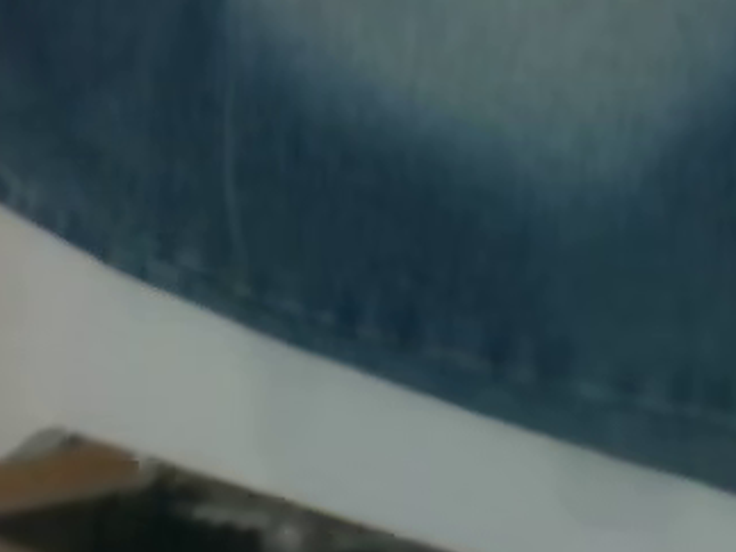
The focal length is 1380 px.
Distance (the surface at 650,208, the surface at 393,400) (centimetres) = 10
the surface at 650,208 depth (centimetres) = 33
depth difference (the surface at 215,548 farther than the surface at 336,341) (centimetres) = 101
